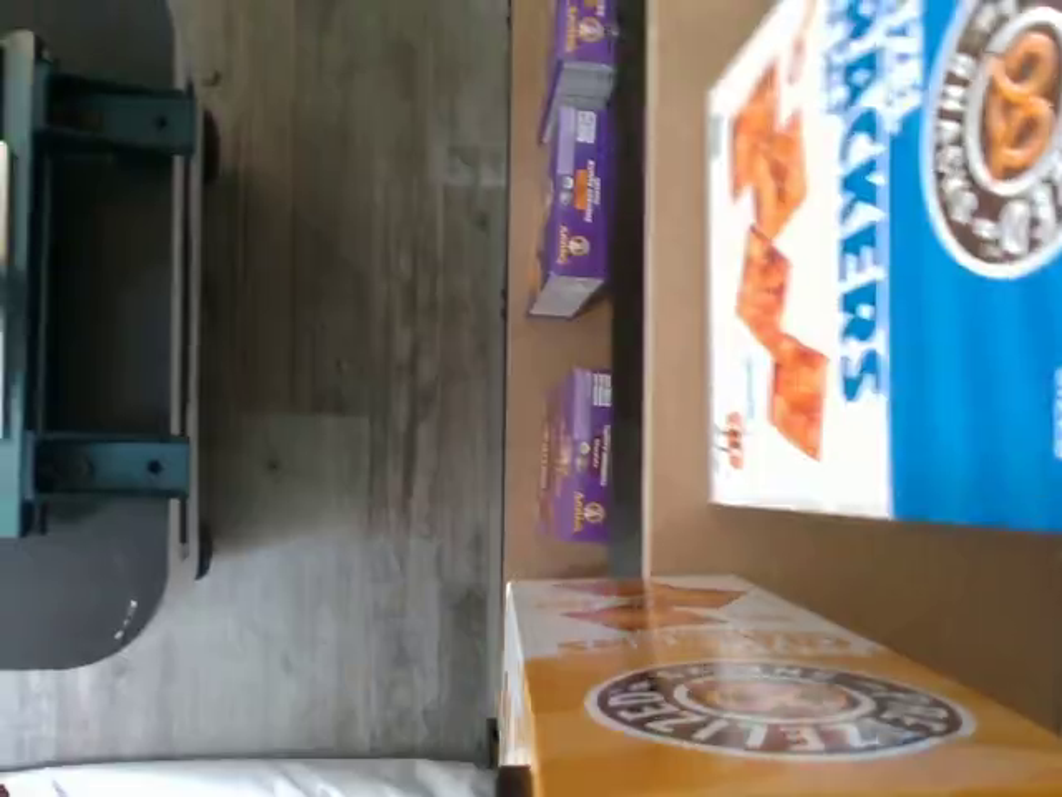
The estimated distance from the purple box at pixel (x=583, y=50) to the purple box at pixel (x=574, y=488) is 35.2 cm.
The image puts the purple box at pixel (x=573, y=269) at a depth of 79.6 cm.
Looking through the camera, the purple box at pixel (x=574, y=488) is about 78.4 cm away.
